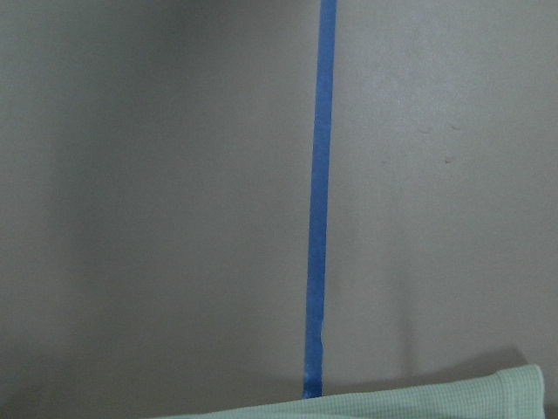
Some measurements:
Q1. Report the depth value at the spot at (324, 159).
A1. 0.237 meters

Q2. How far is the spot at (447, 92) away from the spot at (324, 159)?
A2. 0.086 meters

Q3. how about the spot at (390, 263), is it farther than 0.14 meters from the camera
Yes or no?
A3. yes

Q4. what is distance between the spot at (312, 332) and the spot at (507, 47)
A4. 0.210 meters

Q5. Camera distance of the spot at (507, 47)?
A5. 0.249 meters

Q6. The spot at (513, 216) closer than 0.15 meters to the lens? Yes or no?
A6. no

